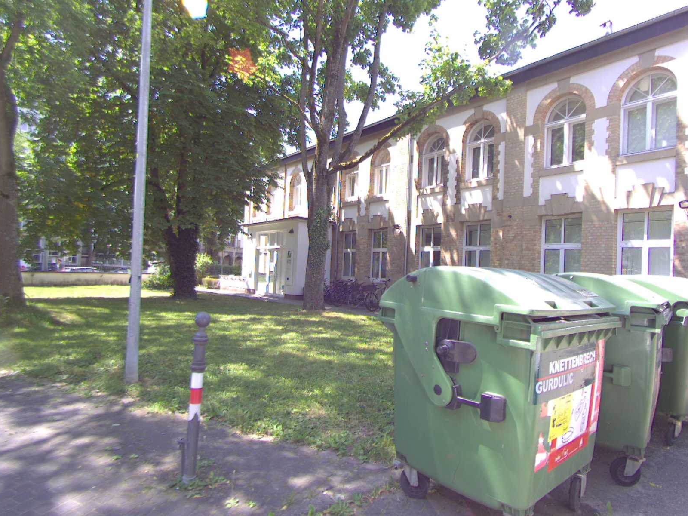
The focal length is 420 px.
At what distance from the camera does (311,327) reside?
8.71 m

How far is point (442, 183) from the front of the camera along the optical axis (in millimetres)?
15804

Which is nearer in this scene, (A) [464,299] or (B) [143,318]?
(A) [464,299]

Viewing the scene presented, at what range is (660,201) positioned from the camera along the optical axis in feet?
34.1

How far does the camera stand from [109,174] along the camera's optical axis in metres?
16.1

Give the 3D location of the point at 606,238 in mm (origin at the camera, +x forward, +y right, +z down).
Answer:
(11346, 7077, -503)

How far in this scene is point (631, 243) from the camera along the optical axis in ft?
36.3

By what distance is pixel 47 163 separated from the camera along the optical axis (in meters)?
13.0

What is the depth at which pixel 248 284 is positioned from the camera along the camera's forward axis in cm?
2362

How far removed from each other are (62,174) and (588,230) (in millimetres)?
15615

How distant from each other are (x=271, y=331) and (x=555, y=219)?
9.78 metres

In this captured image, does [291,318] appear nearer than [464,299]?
No

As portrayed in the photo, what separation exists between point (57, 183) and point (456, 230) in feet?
42.6

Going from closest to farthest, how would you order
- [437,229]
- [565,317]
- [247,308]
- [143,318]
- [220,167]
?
[565,317], [143,318], [247,308], [220,167], [437,229]

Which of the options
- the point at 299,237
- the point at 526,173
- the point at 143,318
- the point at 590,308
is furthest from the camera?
the point at 299,237

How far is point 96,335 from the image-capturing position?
691cm

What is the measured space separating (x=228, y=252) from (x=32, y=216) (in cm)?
5958

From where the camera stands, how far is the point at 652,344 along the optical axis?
3.61m

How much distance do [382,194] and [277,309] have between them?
28.6 ft

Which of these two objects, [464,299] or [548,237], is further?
[548,237]

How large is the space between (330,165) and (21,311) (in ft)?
25.5

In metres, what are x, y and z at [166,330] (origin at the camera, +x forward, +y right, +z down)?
(7.78, -3.25, 1.28)

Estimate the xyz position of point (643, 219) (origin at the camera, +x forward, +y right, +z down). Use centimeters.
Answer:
(1093, 780, -97)
